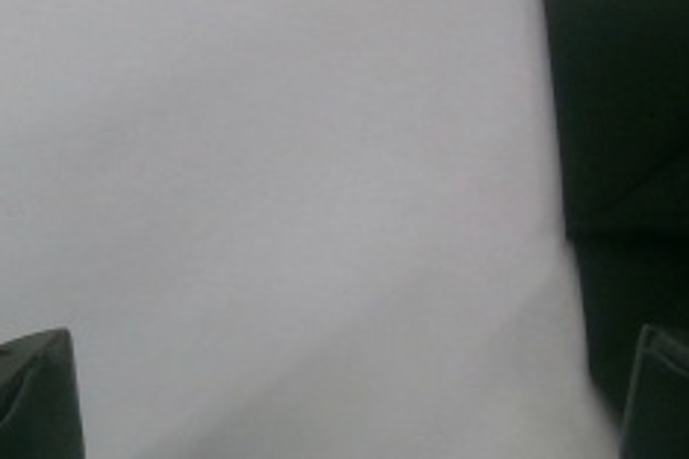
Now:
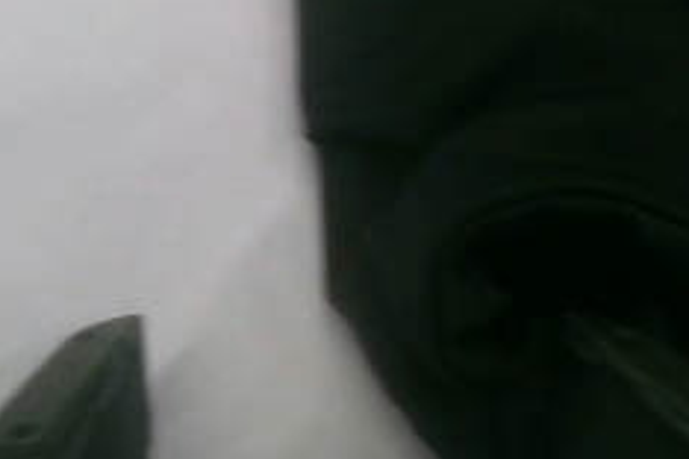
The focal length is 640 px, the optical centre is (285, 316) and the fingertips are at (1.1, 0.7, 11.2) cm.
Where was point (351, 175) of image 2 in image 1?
[612, 272]
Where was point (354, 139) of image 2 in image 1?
[615, 243]
